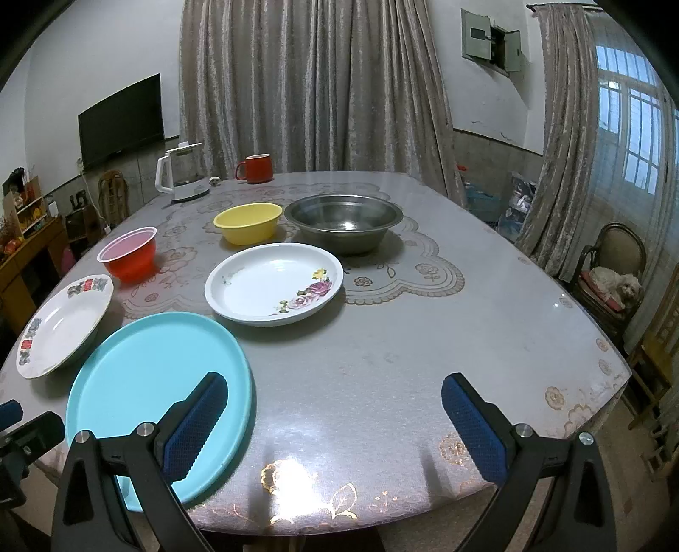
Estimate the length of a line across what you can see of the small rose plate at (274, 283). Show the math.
True size: about 14.9 cm
Opposite edges: (204, 294), (344, 275)
Apparent size = sqrt((344 - 204)^2 + (294 - 275)^2) = 141 px
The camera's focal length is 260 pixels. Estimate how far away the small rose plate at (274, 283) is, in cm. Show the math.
Depth = focal length * true size / apparent size = 260 * 14.9 / 141 = 27.5 cm
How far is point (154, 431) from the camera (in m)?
0.060
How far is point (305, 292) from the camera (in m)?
0.288
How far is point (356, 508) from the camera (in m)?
0.124
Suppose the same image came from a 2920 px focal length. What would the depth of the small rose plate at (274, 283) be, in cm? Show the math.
Depth = focal length * true size / apparent size = 2920 * 14.9 / 141 = 308.6 cm
